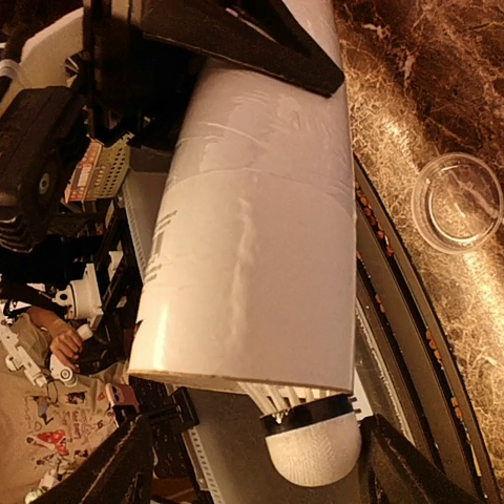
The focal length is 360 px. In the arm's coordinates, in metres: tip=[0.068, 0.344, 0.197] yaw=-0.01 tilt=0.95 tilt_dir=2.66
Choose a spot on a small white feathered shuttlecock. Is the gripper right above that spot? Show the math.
Small white feathered shuttlecock: pixel (311, 449)
Going straight down, the gripper lands at: (473, 315)
Gap right in the image ≈ 0.017 m, ignoring height (the point only appears left of the landing spot because of the viewpoint)
Gap up in the image ≈ 0.002 m
Image right, in the arm's axes = (cos(yaw), sin(yaw)) = (cos(-0.01), sin(-0.01)) = (1.000, -0.010)
Image up, in the arm's axes = (-sin(yaw), cos(yaw)) = (0.010, 1.000)
Move = gap right × image right + gap up × image up = 0.017 × (1.000, -0.010) + 0.002 × (0.010, 1.000) = (0.017, 0.002) m
Target = tip + move = (0.068, 0.344) + (0.017, 0.002) = (0.085, 0.346) m
Length of the move = √(0.017² + 0.002²) = 0.017 m
Lined up (within 0.02 m)? 0.017 < 0.02, so yes
